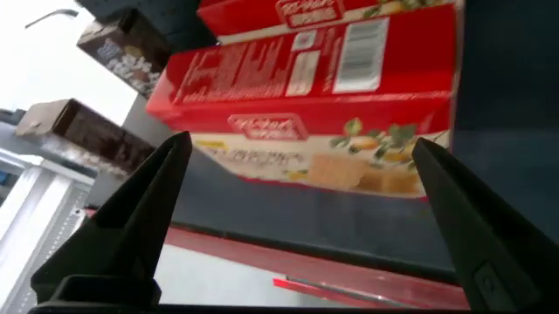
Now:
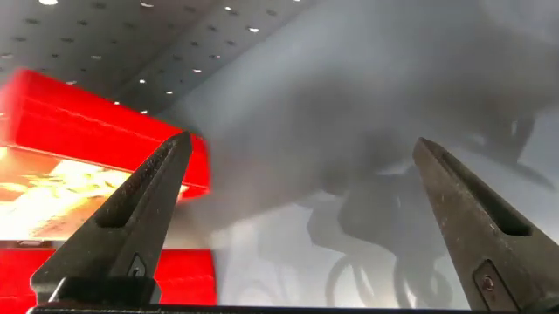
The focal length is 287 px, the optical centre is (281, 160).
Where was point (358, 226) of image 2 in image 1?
out of view
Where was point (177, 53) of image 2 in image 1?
out of view
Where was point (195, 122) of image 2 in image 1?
hidden
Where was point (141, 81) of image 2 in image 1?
out of view
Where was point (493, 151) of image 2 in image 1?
out of view
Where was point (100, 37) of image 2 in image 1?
out of view
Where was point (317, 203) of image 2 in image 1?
out of view
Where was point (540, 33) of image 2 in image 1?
out of view
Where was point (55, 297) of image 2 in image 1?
on the gripper
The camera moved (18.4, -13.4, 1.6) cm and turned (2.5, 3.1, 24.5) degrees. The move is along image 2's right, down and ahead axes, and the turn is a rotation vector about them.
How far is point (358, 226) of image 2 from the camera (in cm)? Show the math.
Match in image 1: out of view, so can't triangulate
Depth ≈ 18.6 cm
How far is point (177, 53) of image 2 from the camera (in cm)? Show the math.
Match in image 1: out of view, so can't triangulate
Depth ≈ 26.8 cm
